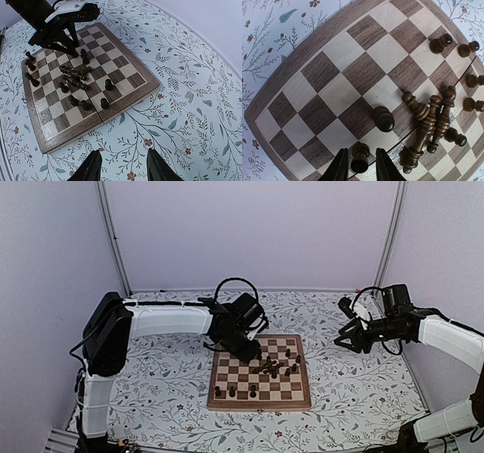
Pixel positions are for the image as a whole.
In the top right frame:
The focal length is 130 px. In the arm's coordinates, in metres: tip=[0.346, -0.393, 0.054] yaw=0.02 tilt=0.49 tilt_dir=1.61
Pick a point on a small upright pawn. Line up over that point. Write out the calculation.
Small upright pawn: pixel (360, 162)
Where the gripper would land: (362, 153)
Error right in the image ≈ -0.001 m
Error up in the image ≈ -0.004 m
Image right, in the arm's axes = (cos(yaw), sin(yaw)) = (cos(0.02), sin(0.02)) = (1.000, 0.020)
Image up, in the arm's axes = (-sin(yaw), cos(yaw)) = (-0.020, 1.000)
Move = error right × image right + error up × image up = -0.001 × (1.000, 0.020) + (-0.004) × (-0.020, 1.000) = (-0.001, -0.004) m
Target = tip + move = (0.346, -0.393) + (-0.001, -0.004) = (0.345, -0.397) m
Distance to move = √((-0.001)² + (-0.004)²) = 0.004 m
Lined up before moving (within 0.02 m)? 0.004 < 0.02, so yes
